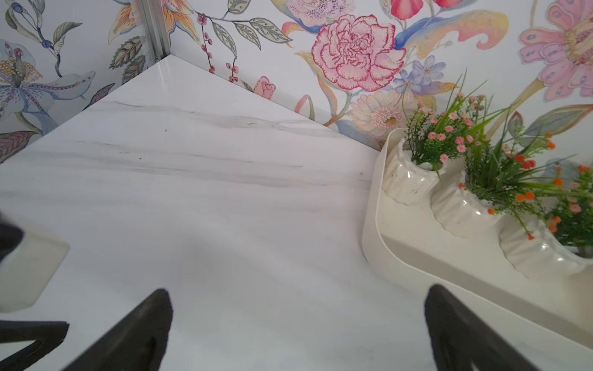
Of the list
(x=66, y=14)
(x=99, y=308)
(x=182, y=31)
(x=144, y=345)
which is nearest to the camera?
(x=144, y=345)

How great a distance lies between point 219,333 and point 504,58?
0.518m

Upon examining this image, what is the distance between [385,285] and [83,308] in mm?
389

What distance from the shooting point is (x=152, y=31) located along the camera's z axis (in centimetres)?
53.2

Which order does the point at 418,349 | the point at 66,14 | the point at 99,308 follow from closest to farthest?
the point at 99,308 < the point at 418,349 < the point at 66,14

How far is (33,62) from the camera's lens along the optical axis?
0.376m

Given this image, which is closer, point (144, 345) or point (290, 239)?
point (144, 345)

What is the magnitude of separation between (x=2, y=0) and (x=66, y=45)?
0.092 meters

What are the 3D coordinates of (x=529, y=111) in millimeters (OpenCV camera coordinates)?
(362, -108, 387)

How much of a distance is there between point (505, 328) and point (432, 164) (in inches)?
8.76

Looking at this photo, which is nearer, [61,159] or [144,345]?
[144,345]

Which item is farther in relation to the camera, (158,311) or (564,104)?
(564,104)

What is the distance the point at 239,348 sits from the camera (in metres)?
0.313

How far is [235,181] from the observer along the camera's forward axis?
16.88 inches

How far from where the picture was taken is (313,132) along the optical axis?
1.733ft

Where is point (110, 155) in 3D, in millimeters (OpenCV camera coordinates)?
(-303, -47, 407)

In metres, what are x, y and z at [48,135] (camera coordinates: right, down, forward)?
(-0.403, -0.075, 0.400)

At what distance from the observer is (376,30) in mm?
394

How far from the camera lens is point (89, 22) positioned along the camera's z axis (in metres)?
0.418

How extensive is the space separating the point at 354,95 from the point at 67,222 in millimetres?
495

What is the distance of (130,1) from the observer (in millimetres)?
463

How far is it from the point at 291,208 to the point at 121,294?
0.247m

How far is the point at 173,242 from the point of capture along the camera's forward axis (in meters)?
0.358
